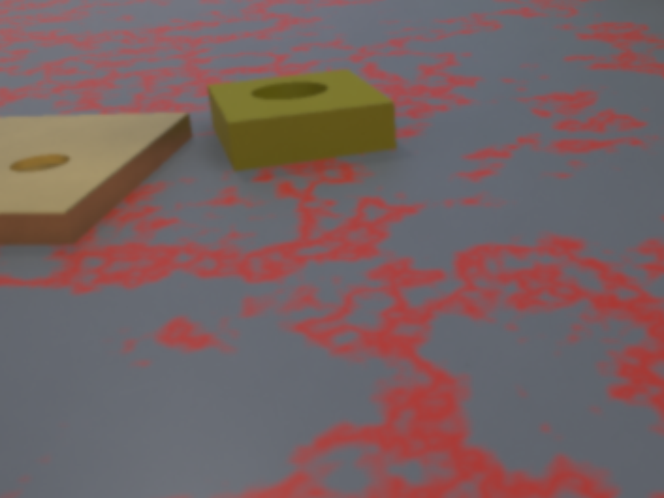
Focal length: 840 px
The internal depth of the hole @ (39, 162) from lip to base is 0.4 cm.
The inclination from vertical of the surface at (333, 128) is 0°.
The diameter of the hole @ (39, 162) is 2.3 cm.
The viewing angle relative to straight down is 67°.
